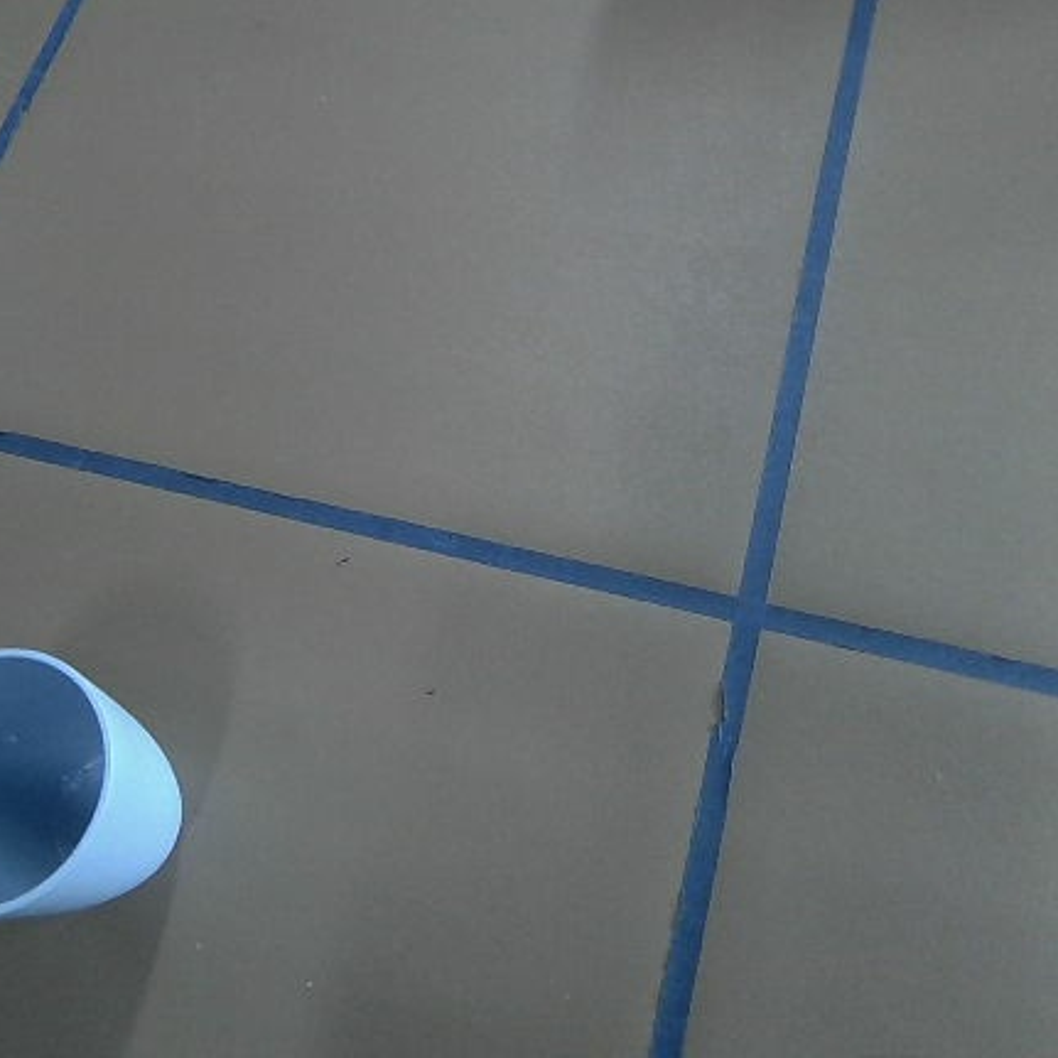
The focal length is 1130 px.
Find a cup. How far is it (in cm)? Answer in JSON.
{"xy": [18, 799], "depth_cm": 42.5}
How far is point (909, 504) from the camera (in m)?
0.44
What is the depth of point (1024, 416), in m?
0.44
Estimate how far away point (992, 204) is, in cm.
48.2
